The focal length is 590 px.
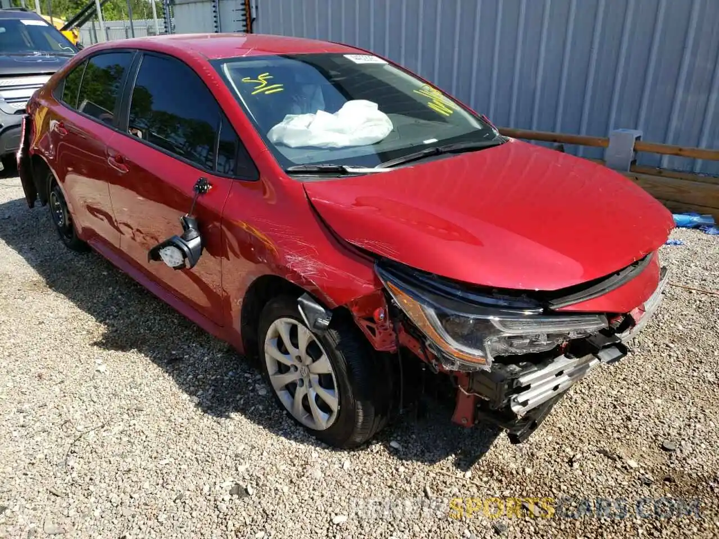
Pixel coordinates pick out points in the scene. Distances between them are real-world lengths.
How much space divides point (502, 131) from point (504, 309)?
499 cm

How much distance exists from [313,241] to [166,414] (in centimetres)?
135

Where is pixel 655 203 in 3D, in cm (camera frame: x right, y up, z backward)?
(147, 33, -294)

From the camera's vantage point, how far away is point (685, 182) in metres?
5.80

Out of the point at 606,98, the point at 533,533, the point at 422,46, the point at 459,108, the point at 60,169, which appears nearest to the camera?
the point at 533,533

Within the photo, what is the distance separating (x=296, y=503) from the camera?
2555mm

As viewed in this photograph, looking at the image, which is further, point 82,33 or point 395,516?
point 82,33

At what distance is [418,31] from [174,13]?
7659mm

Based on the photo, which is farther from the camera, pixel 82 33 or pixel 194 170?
pixel 82 33

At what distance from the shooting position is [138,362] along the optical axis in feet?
11.8

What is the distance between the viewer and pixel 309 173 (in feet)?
9.12

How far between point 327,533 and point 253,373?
1.22 metres

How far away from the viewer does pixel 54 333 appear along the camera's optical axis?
3961 millimetres

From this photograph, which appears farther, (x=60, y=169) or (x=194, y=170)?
(x=60, y=169)

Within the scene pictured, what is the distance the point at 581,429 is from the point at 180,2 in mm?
13059

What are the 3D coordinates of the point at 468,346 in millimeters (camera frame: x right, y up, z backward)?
(400, -283, -2178)

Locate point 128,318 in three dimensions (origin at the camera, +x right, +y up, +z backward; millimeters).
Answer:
(-1609, -342, -4137)

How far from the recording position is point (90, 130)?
161 inches

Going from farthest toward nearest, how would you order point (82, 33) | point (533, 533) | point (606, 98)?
point (82, 33), point (606, 98), point (533, 533)

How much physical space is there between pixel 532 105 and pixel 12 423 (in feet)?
21.5

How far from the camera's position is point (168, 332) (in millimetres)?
3938

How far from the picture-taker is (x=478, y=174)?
9.59ft

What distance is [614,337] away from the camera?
96.6 inches
